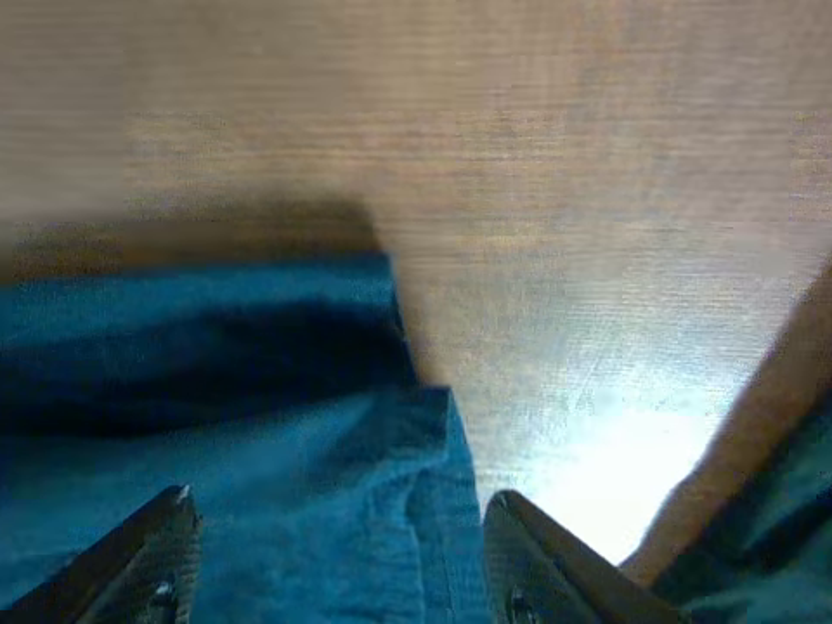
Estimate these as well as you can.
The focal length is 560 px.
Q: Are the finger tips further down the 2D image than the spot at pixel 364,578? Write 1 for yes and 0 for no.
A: 0
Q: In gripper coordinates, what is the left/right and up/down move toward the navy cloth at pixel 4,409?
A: left: 0.118 m, down: 0.042 m
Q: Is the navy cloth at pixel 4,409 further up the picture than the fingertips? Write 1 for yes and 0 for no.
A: 1
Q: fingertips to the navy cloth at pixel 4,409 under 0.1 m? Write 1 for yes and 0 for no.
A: 0
